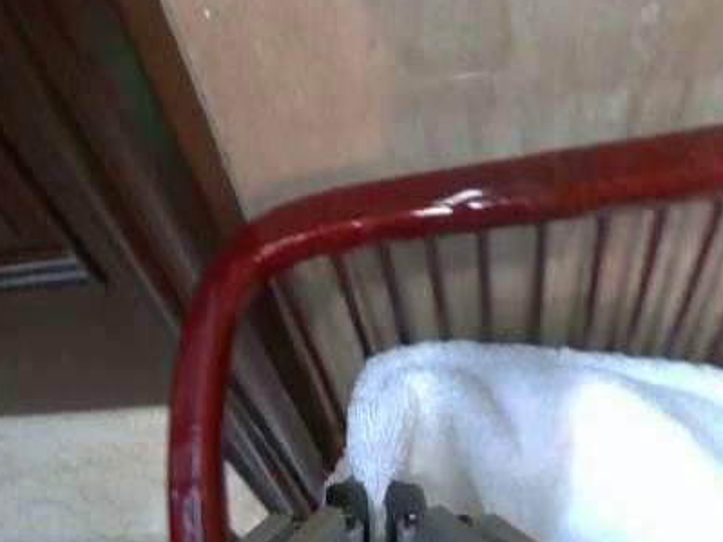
the spot at pixel <203, 387> z distance from camera (mm) = 209
the spot at pixel <720, 231> z distance from camera (mm) = 242
the spot at pixel <183, 452> z distance from camera (mm) = 199
the spot at pixel <680, 309> z distance from camera (mm) = 277
the spot at pixel <323, 289> z distance from camera (mm) = 271
the spot at pixel <470, 251> z distance from camera (mm) = 255
the spot at pixel <203, 387> → the spot at pixel <470, 251> length (mm) = 120
real distance the spot at pixel <680, 309> to the spot at pixel <323, 289> (mm) = 167
